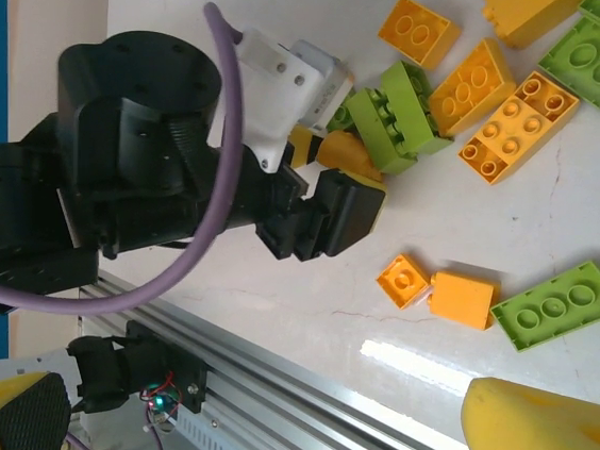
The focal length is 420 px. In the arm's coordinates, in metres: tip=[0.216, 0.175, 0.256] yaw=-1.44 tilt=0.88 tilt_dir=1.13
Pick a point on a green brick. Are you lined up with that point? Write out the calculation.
Green brick: at (563, 304)
Spot straight below the gripper: (532, 287)
Offset right in the picture ≈ 0.017 m
Offset up in the picture ≈ -0.008 m
Picture right, in the arm's axes = (cos(yaw), sin(yaw)) = (cos(-1.44), sin(-1.44)) = (0.130, -0.991)
Picture up, in the arm's axes = (-sin(yaw), cos(yaw)) = (0.991, 0.130)
Move = offset right × picture right + offset up × picture up = 0.017 × (0.130, -0.991) + (-0.008) × (0.991, 0.130) = (-0.006, -0.018) m
New position = tip + move = (0.216, 0.175) + (-0.006, -0.018) = (0.210, 0.157) m
Distance to move = √((-0.006)² + (-0.018)²) = 0.019 m
Lined up (within 0.02 m)? 0.019 < 0.02, so yes
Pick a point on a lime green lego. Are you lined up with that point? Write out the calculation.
Lime green lego: at (369, 107)
Spot straight below the gripper: (532, 287)
Offset right in the picture ≈ -0.103 m
Offset up in the picture ≈ 0.125 m
Picture right, in the arm's axes = (cos(yaw), sin(yaw)) = (cos(-1.44), sin(-1.44)) = (0.130, -0.991)
Picture up, in the arm's axes = (-sin(yaw), cos(yaw)) = (0.991, 0.130)
Move = offset right × picture right + offset up × picture up = -0.103 × (0.130, -0.991) + 0.125 × (0.991, 0.130) = (0.110, 0.118) m
New position = tip + move = (0.216, 0.175) + (0.110, 0.118) = (0.326, 0.293) m
Distance to move = √(0.110² + 0.118²) = 0.161 m
Lined up (within 0.02 m)? 0.161 ≥ 0.02, so no
